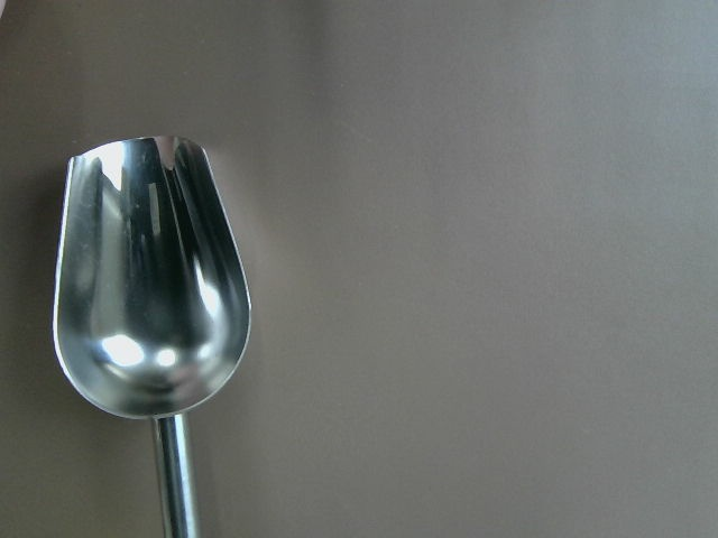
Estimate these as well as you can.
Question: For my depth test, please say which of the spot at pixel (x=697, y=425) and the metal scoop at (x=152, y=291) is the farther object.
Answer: spot at pixel (x=697, y=425)

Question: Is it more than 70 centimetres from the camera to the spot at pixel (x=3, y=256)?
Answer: No

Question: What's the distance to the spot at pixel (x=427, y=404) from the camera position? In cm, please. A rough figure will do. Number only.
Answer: 31

